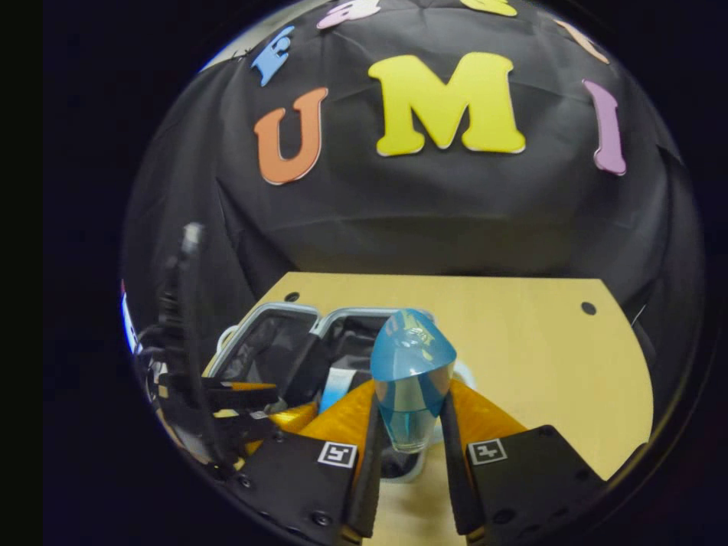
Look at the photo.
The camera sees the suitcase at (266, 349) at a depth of 53.1 cm.
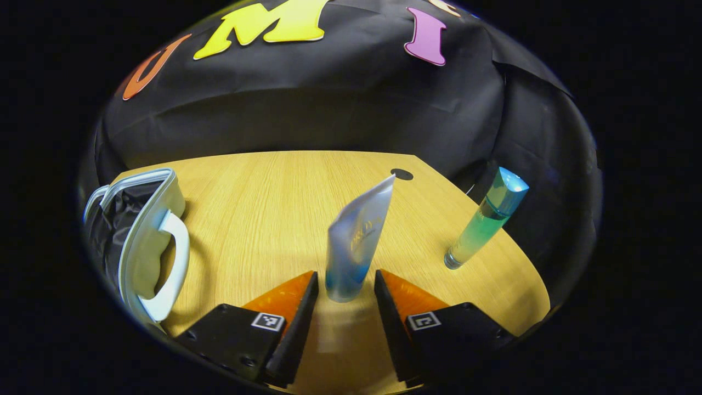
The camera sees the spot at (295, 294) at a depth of 9.9 cm.
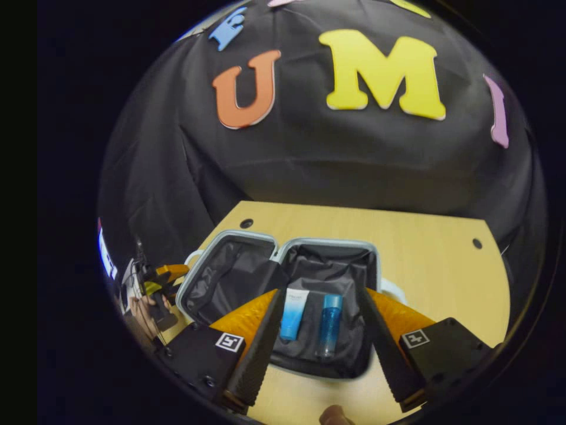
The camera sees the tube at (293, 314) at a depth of 33.9 cm.
